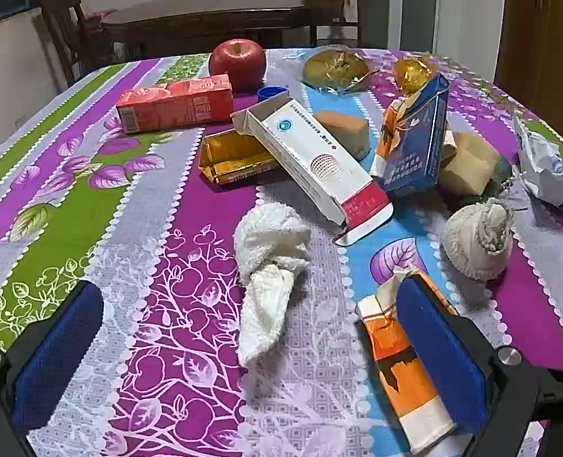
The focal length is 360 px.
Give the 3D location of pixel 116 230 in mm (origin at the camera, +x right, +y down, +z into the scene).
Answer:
(-123, 4, 246)

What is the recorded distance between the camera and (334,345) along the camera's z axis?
17.8cm

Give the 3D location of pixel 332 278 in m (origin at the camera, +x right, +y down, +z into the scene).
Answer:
(0.031, 0.030, 0.212)

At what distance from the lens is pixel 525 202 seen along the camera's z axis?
0.852 feet

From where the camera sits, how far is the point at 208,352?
0.174 metres

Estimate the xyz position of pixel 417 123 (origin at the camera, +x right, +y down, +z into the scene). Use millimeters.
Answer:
(106, -78, 252)

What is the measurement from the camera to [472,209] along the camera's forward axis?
18.8 cm

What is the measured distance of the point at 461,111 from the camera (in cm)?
40.3

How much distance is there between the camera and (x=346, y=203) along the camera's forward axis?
0.244m

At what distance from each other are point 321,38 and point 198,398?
2.423 m

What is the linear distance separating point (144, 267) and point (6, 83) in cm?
175.0

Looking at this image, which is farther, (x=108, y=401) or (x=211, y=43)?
(x=211, y=43)

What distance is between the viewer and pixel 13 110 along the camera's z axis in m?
1.319

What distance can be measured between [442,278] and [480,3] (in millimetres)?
2466

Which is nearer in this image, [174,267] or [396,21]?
[174,267]

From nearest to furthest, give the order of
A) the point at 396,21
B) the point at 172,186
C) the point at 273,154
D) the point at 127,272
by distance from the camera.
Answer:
the point at 127,272 < the point at 273,154 < the point at 172,186 < the point at 396,21

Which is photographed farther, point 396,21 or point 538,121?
point 396,21

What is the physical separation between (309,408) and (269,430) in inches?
0.83

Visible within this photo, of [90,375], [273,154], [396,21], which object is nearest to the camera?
[90,375]

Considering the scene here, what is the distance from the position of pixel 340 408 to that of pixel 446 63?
0.667 metres

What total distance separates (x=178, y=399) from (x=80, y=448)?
0.057 metres

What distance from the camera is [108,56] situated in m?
1.819

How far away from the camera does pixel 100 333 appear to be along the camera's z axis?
7.00 inches
